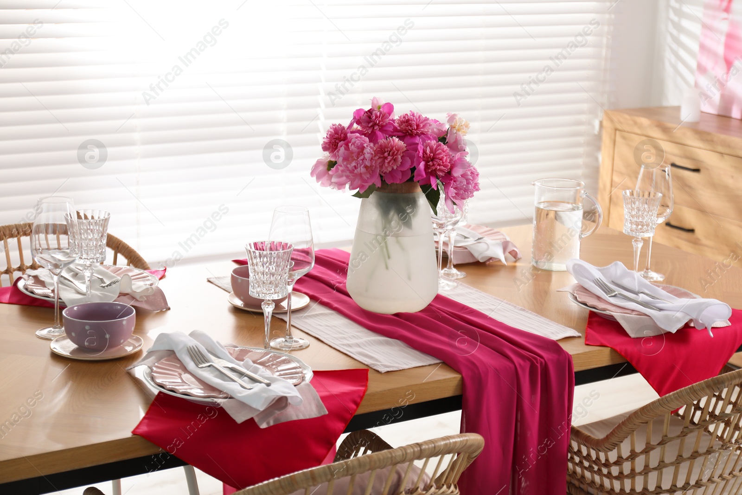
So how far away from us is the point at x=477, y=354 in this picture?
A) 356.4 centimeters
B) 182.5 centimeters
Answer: B)
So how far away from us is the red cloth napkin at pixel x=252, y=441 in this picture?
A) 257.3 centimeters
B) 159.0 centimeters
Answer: B)
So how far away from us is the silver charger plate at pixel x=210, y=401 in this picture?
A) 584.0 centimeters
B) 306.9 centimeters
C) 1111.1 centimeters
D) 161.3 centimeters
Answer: D)
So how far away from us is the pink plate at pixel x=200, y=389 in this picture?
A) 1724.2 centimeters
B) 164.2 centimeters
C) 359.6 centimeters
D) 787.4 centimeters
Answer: B)
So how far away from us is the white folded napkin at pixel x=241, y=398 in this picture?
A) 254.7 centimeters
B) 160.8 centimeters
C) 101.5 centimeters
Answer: B)
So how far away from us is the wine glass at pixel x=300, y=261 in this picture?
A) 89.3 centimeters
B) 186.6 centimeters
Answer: B)
